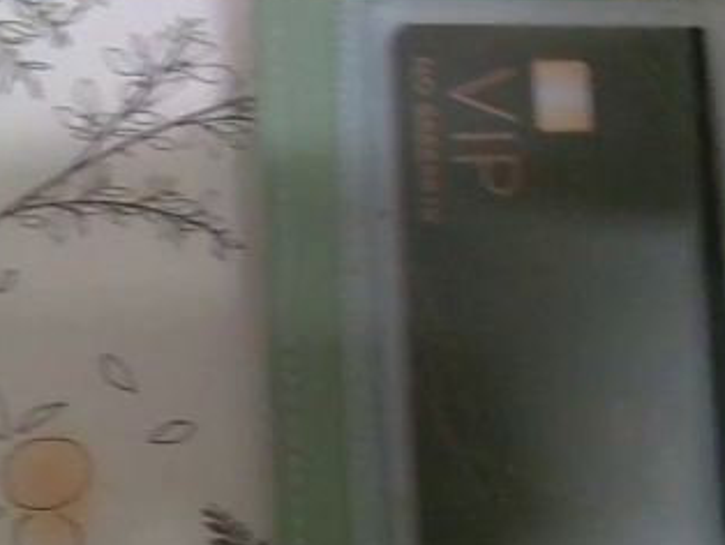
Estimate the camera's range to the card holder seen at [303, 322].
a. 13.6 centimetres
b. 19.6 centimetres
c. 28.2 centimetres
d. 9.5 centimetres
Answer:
a
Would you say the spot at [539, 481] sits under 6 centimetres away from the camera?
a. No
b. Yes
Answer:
a
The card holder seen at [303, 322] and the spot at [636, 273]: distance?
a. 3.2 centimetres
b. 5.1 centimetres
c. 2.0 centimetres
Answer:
b
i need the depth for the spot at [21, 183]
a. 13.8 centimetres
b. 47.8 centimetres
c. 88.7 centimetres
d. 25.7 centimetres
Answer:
a
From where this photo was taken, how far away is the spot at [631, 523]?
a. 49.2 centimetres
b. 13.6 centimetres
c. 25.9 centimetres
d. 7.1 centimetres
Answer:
b
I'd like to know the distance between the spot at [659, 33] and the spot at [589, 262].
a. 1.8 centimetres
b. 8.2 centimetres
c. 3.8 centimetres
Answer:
c
